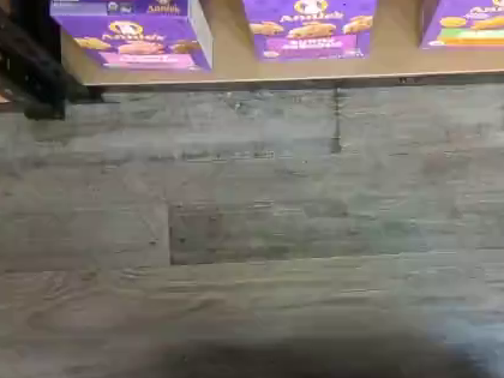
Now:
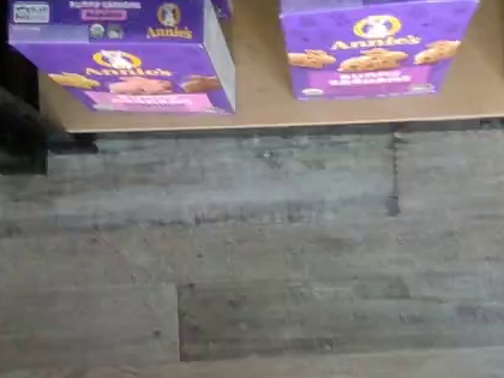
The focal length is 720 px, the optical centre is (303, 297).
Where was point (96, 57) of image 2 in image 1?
[111, 25]
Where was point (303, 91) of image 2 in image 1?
[263, 54]
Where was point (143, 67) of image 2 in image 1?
[144, 33]
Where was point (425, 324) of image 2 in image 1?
[359, 236]
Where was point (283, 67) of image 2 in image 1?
[249, 35]
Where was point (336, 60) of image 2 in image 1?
[284, 29]
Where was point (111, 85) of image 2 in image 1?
[119, 47]
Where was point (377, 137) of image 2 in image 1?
[323, 91]
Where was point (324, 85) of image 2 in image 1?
[279, 49]
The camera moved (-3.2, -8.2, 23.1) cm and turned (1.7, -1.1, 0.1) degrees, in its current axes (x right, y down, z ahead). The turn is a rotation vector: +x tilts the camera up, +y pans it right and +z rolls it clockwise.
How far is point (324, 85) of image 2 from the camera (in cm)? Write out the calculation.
Match in image 1: (279, 49)
Lens distortion: small
Corrected for the turn = (279, 49) rotated by (-1.7, 1.1, -0.1) degrees = (293, 73)
Shift in x = 293 - 324 = -31 px
Pixels from centre = 293 - 303 = -10 px
Depth = (focal length * move right - pixels from centre * move ahead) / shift = (720 * (-3.2) - (-10) * 23.1) / (-31) = (-2304 - (-231)) / (-31) = -2073 / (-31) = 66.9 cm
